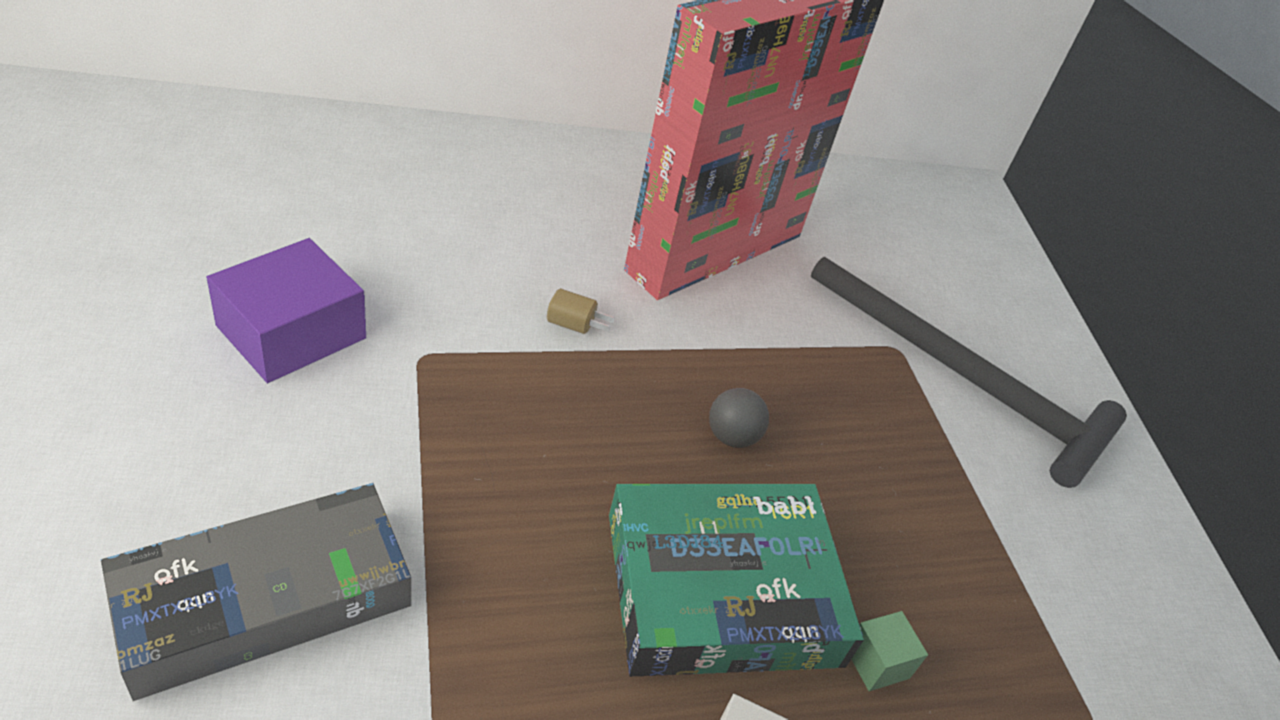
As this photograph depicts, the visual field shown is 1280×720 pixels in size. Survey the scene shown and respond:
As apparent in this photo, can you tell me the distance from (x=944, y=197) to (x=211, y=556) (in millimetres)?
874

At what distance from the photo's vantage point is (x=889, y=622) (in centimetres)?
66.8

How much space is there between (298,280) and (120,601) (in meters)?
0.287

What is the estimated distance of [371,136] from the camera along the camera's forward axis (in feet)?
3.373

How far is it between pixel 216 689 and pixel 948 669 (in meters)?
0.489

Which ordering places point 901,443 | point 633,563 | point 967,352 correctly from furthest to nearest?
point 967,352
point 901,443
point 633,563

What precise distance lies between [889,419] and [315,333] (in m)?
0.492

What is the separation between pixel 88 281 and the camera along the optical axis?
81.4 cm

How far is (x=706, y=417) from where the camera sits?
822 mm

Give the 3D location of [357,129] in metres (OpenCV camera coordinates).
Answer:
(-0.301, -0.246, 1.033)

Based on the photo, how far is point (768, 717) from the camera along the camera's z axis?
0.585m

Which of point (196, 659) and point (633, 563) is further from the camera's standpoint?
point (633, 563)

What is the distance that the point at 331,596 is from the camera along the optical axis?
0.609m

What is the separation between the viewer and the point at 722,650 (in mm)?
634

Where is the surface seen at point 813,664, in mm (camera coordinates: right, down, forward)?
(119, 209, 665)

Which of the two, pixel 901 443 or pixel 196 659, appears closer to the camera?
pixel 196 659

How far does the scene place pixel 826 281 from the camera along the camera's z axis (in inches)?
37.85
